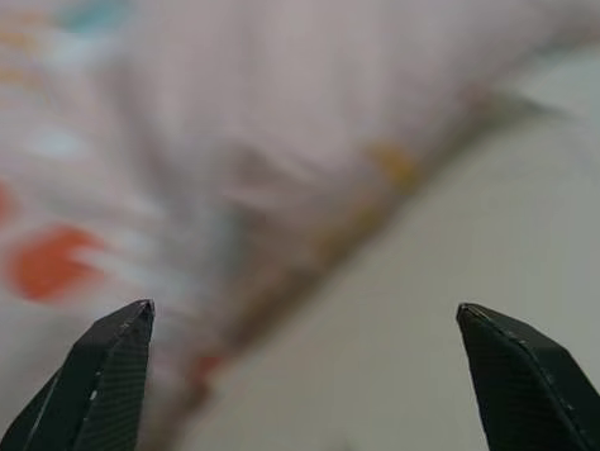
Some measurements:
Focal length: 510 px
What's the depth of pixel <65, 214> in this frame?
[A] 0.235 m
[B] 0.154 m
[B] 0.154 m
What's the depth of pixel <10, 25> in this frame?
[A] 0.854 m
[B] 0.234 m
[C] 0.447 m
[B] 0.234 m
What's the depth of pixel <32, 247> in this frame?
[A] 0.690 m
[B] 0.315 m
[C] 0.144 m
[C] 0.144 m
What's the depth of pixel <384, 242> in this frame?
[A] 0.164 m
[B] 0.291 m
[B] 0.291 m
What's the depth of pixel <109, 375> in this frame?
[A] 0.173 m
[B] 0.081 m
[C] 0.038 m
[B] 0.081 m
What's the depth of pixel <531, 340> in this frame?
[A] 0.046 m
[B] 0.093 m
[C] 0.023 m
[B] 0.093 m
